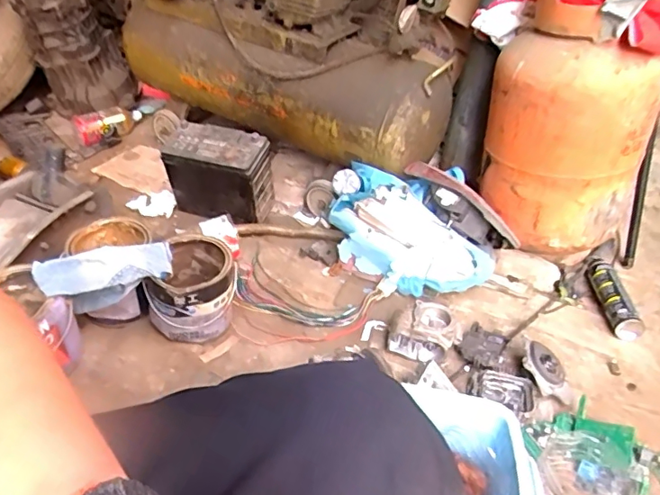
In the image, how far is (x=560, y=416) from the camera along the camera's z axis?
0.870 metres

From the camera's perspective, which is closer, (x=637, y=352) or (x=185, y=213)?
(x=637, y=352)

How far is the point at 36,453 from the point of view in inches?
8.91

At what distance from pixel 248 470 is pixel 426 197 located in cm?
95.6

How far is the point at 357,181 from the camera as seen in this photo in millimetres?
1212

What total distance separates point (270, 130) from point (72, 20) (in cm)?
74.8

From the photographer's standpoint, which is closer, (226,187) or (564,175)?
(564,175)

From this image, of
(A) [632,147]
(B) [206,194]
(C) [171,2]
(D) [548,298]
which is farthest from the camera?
(C) [171,2]

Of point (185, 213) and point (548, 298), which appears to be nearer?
point (548, 298)

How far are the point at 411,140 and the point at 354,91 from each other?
18.3 centimetres

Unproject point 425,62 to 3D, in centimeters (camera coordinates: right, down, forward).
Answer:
(21.9, -42.9, 120.5)

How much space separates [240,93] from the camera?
1.337 meters

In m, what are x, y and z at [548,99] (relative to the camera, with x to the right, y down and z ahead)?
(0.404, -0.275, 0.984)

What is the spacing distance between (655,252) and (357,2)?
94.3 cm

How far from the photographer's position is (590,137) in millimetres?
970

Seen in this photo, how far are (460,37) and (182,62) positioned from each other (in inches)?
29.76

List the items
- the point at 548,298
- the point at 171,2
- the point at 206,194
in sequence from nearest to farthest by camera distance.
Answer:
1. the point at 548,298
2. the point at 206,194
3. the point at 171,2

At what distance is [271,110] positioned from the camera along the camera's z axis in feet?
4.303

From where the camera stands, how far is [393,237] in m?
1.087

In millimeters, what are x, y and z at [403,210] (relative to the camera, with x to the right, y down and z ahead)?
(157, -80, 1111)

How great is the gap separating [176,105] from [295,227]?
0.620 meters

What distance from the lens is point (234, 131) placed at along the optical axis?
47.79 inches

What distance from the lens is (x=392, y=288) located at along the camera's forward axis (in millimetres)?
1095
